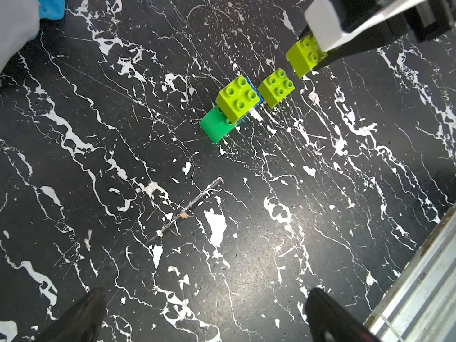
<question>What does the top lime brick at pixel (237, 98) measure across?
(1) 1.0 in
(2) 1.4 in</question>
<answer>2</answer>
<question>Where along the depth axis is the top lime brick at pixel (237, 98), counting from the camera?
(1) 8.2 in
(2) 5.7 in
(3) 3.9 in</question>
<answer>1</answer>
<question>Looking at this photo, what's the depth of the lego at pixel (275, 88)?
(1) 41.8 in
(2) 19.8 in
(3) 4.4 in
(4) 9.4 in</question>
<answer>4</answer>
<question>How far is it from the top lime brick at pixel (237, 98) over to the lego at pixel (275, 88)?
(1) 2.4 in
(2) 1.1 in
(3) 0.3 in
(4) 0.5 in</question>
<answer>1</answer>
